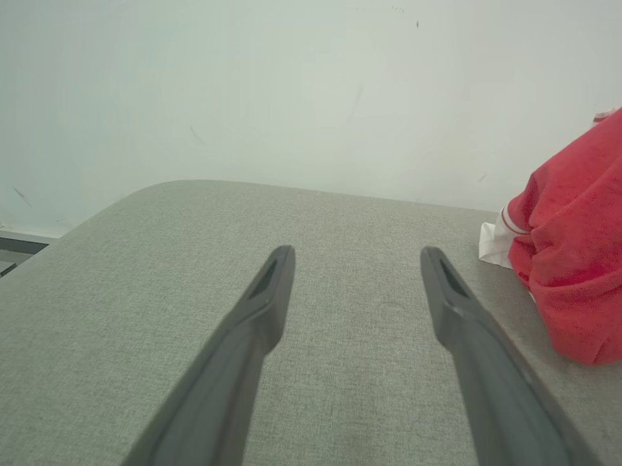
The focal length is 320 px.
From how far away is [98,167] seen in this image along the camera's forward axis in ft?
2.40

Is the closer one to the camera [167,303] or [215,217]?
[167,303]

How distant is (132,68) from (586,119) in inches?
33.59

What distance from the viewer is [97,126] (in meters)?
0.69

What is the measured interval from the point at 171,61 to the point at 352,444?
677 millimetres

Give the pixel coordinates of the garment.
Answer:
[618, 226]

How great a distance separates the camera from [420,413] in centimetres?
18.1

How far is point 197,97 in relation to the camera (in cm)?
62.8

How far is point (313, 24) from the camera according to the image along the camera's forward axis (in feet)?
1.77

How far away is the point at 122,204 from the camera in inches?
17.35

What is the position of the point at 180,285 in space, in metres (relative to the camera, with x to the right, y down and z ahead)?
(-0.112, 0.045, 0.280)

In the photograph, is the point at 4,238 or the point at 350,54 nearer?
the point at 350,54

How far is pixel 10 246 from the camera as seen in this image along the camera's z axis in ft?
2.75

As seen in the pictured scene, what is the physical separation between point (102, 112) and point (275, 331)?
2.510 ft

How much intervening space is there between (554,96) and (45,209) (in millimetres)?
1139

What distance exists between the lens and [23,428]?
182 millimetres

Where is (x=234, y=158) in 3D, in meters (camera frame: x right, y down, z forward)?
(-0.154, -0.153, 0.671)

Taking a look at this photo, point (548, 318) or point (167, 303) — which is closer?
point (548, 318)
